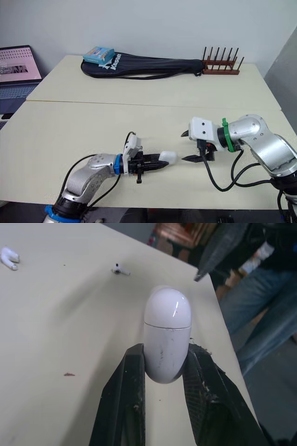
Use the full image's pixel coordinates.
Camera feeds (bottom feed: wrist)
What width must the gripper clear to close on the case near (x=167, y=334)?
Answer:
I'd say 2.0 cm.
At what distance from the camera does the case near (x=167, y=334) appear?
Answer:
Estimated at 7.3 cm.
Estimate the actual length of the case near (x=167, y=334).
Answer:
It comes to about 4.2 cm.
